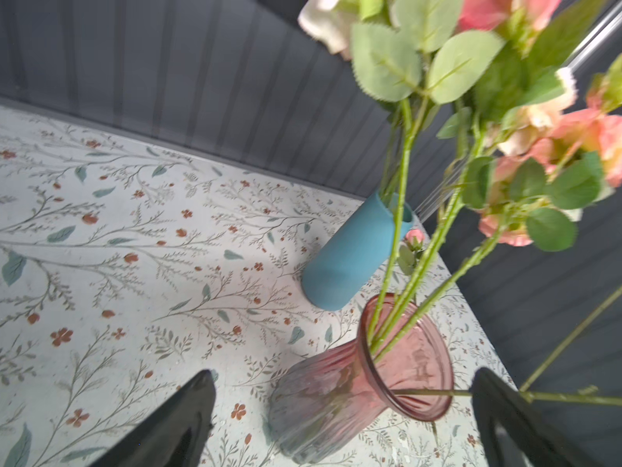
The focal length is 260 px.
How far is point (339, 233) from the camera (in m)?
0.410
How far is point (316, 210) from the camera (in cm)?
63.6
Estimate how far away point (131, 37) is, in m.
0.399
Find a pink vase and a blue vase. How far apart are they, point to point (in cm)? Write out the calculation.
Pink vase: at (333, 393), depth ≈ 25.3 cm
Blue vase: at (357, 250), depth ≈ 38.5 cm
Gap across the image ≈ 12.5 cm
Depth gap = 38.5 - 25.3 = 13.2 cm
Distance = √(gap across the image² + depth gap²) = √(12.5² + 13.2²) = 18.2 cm
